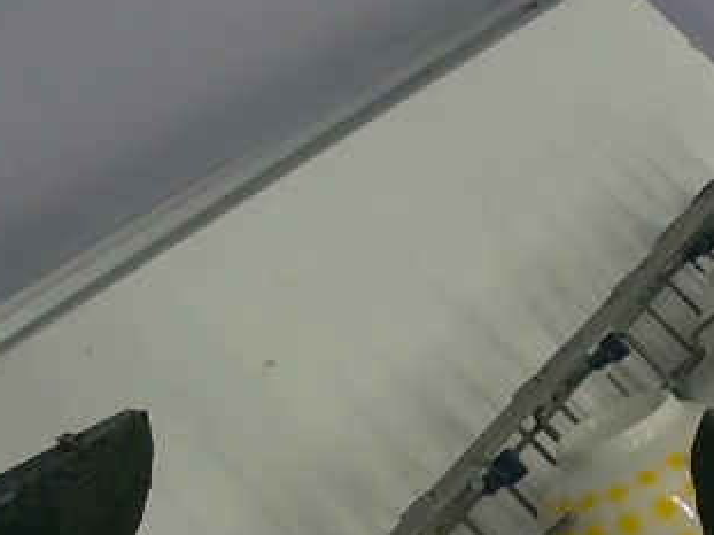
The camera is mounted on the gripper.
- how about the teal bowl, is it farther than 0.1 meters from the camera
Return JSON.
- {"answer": null}
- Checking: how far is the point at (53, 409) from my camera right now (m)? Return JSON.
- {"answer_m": 0.422}
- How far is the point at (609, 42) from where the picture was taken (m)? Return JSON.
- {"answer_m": 0.681}
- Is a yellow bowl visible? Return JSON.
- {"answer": true}
